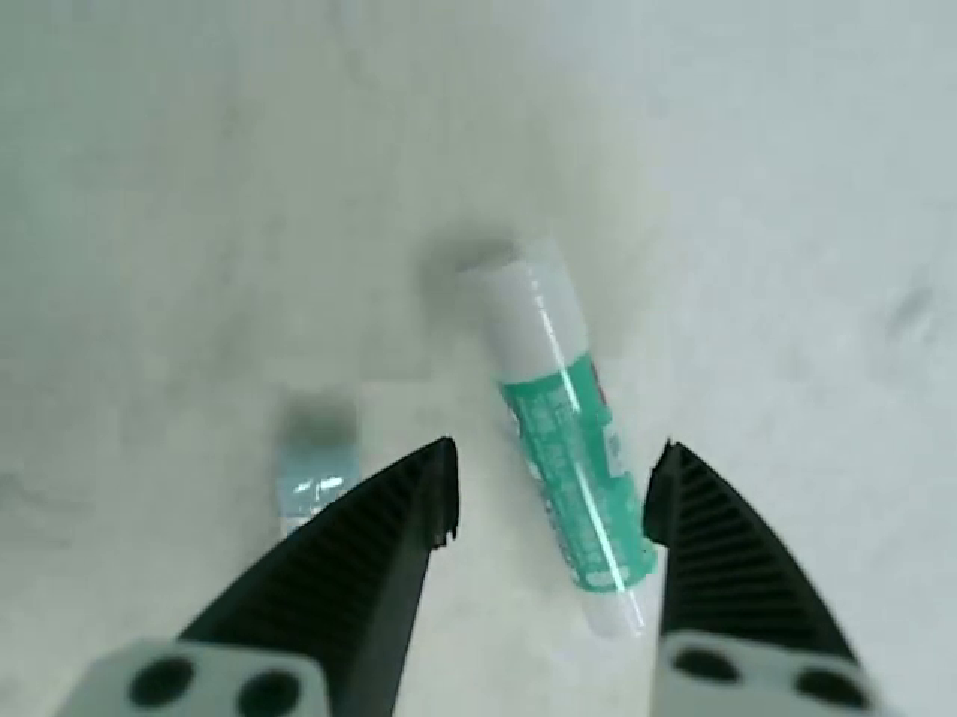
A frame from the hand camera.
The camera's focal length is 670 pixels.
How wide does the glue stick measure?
1.9 cm
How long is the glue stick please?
8.3 cm
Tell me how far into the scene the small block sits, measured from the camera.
12.7 cm
